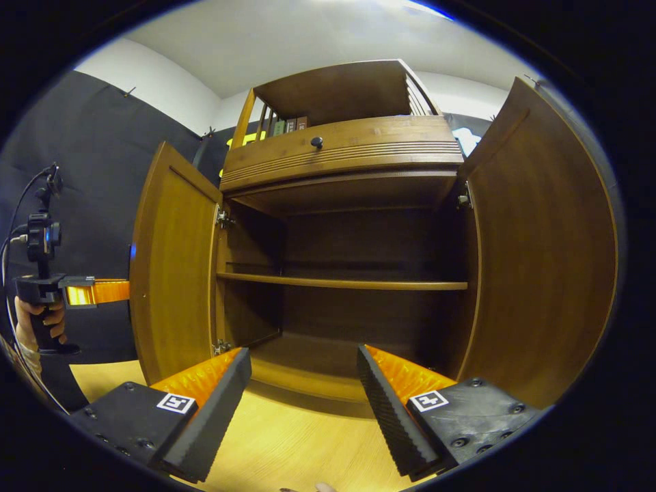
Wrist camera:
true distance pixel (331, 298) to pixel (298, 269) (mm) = 153
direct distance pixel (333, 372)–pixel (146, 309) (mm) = 451
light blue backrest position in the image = No light blue backrest in view
